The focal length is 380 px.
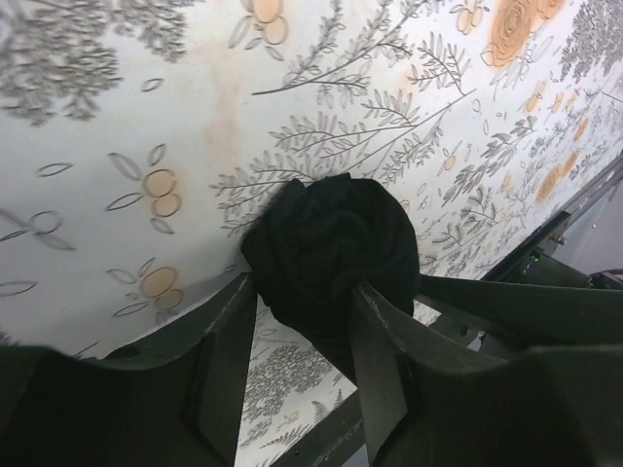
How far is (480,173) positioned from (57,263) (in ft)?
0.803

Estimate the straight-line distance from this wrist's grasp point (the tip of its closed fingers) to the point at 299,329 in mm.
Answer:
18

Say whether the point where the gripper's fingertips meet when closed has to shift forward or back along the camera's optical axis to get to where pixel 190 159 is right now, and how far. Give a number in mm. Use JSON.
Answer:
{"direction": "back", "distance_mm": 31}

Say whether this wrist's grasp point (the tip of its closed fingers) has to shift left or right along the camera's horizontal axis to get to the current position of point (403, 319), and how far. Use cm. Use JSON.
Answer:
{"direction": "right", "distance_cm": 2.7}

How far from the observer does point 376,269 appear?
0.136 meters

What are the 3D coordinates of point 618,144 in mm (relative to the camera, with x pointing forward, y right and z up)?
(472, 394, 116)

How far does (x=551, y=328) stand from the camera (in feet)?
0.431

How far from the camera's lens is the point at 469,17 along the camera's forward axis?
171 millimetres

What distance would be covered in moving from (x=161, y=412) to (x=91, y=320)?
8.0 centimetres

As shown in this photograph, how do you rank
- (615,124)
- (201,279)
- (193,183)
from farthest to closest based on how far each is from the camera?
(615,124)
(201,279)
(193,183)

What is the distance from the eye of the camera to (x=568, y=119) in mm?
313

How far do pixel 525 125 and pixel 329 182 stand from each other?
0.192 meters

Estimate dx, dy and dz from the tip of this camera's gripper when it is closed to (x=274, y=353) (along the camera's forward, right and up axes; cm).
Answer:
(5.1, -1.4, -4.3)

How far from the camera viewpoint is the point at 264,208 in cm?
14.7

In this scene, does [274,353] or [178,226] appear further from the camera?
[274,353]

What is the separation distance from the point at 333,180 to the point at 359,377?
7.4 centimetres

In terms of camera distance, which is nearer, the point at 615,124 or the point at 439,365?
the point at 439,365

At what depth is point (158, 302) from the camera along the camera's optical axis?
0.136m

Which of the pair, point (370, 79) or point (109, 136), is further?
point (370, 79)

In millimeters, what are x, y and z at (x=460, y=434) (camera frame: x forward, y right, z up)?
(53, 22, -28)

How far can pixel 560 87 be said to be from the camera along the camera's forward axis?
0.273m

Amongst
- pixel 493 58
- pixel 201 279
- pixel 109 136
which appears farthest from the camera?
pixel 493 58

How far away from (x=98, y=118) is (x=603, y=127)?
476 millimetres

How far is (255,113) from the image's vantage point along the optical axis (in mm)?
125

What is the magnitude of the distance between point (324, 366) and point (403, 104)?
0.538 ft

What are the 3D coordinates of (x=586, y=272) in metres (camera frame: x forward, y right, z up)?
(0.673, 0.505, -0.064)

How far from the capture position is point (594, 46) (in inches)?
10.86
